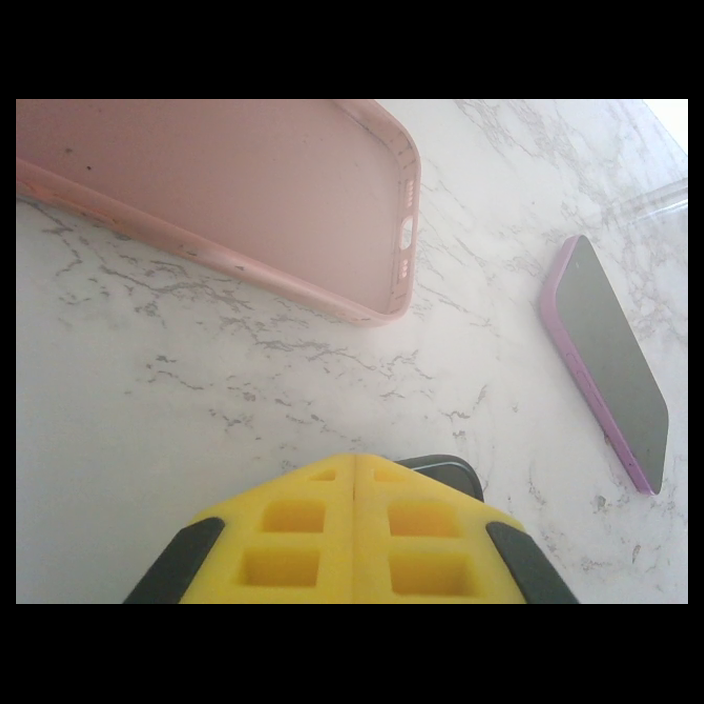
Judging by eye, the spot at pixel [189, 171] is 3.9 in from the camera.
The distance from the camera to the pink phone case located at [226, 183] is 4.1 in.
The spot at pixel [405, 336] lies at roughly 5.4 in from the camera.
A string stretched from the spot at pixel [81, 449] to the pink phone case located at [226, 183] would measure 2.8 in.
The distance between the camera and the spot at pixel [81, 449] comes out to 3.0 in.
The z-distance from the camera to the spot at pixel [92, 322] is 3.2 in.
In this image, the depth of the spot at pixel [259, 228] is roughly 4.3 in.
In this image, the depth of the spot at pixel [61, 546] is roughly 2.9 in.
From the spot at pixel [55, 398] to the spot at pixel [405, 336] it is 3.8 in.
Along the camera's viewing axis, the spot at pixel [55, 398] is 3.0 in out.
